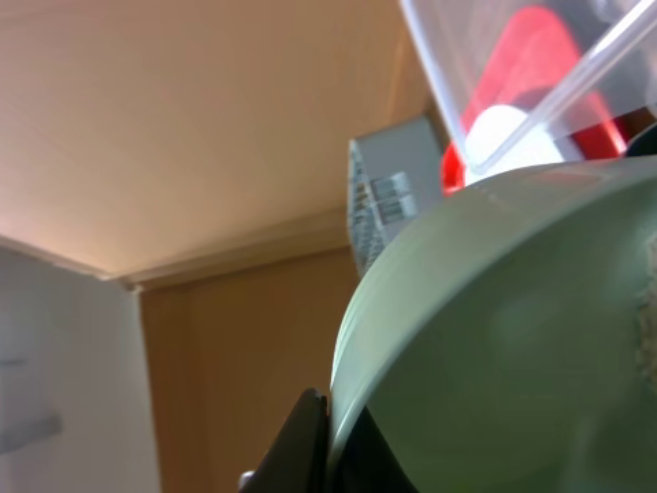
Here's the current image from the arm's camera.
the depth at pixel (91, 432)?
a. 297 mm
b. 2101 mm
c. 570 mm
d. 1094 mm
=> b
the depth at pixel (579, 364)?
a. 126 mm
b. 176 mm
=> a
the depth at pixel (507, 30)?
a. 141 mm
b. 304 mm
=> b
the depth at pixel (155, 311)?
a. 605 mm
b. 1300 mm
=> b
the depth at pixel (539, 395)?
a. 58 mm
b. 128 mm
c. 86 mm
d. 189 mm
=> b
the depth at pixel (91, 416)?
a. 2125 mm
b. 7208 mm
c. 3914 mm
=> a
